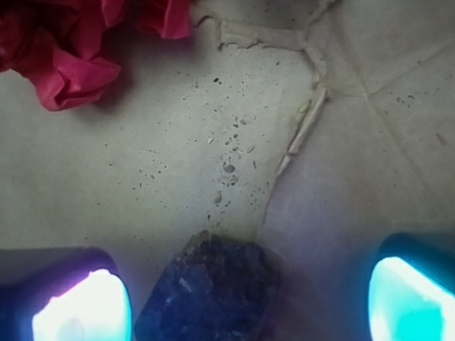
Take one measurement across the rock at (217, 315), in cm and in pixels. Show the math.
Physical span ≈ 2.8 cm
Edges: (151, 296), (262, 329)
Apparent span = sqrt((262 - 151)^2 + (329 - 296)^2) = 116 px
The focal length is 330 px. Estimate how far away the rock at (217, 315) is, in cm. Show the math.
Depth = focal length * physical span / apparent span = 330 * 2.8 / 116 = 8.0 cm
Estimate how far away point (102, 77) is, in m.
0.080
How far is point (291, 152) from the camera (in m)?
0.092
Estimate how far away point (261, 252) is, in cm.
9.1
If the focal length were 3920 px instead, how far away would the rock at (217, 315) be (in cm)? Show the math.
Depth = focal length * physical span / apparent span = 3920 * 2.8 / 116 = 94.6 cm
